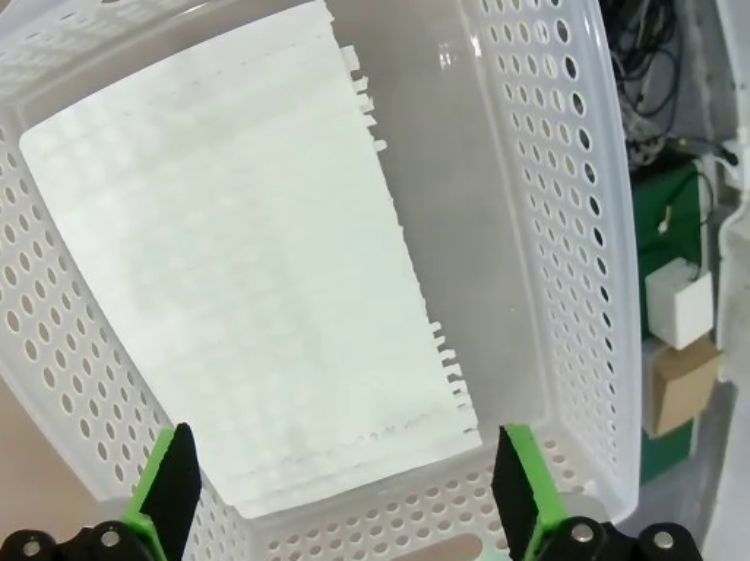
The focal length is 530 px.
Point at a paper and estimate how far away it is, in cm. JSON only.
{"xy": [243, 292], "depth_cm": 22.4}
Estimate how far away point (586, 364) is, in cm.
22.3
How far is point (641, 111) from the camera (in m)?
1.096
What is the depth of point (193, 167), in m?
0.199
